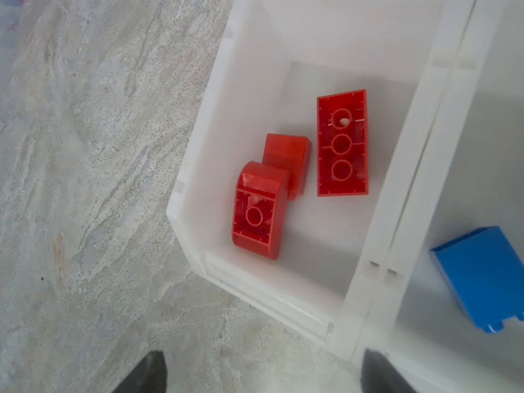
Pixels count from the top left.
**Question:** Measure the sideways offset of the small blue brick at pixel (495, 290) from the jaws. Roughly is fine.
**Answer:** right by 11 cm

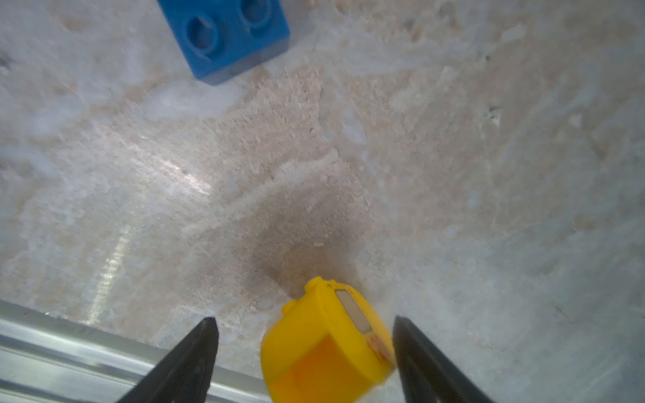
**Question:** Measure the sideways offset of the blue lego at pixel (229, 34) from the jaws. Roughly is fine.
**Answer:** left by 2 cm

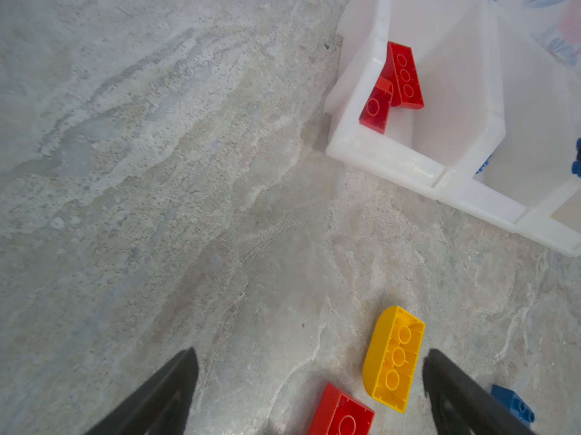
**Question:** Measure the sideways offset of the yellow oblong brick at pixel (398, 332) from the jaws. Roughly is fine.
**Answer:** right by 7 cm

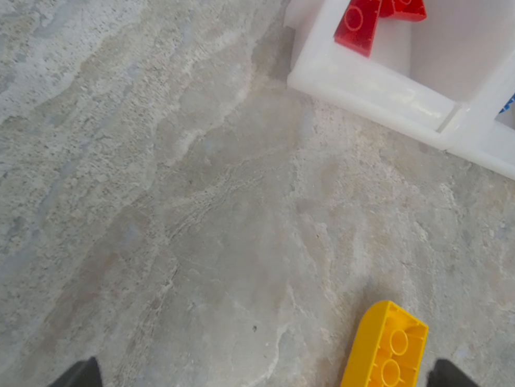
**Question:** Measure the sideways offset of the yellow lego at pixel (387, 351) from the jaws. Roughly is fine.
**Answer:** right by 7 cm

